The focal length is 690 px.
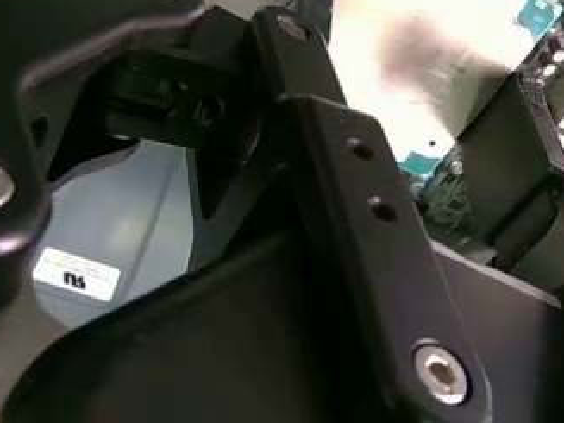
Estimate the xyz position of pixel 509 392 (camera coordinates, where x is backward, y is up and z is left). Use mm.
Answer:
(-79, -21, -27)

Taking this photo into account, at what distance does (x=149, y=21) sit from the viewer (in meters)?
0.100

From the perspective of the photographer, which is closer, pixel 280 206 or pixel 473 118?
pixel 280 206

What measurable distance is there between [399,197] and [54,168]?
0.048 metres

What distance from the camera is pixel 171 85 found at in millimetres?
107

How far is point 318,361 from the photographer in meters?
0.072

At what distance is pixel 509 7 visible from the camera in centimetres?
13.8

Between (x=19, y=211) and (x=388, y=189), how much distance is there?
0.141 ft

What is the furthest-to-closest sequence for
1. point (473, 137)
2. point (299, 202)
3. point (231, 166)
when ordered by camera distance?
point (473, 137), point (231, 166), point (299, 202)

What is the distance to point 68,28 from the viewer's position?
9.0cm

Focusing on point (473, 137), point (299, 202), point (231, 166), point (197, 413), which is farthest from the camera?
point (473, 137)

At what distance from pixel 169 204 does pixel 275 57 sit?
227 millimetres

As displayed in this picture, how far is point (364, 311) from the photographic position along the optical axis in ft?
0.228

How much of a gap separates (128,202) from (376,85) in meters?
0.188

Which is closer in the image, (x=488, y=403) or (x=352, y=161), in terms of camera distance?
(x=488, y=403)

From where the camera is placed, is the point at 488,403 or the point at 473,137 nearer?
the point at 488,403

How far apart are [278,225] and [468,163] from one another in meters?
0.076

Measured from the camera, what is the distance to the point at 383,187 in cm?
8.6

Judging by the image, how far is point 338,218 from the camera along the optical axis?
78 mm

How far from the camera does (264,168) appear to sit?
9.8cm

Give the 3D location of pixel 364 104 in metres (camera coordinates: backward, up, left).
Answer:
(-0.156, 0.025, -0.019)

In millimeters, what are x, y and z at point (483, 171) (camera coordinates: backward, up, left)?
(-149, 9, -45)
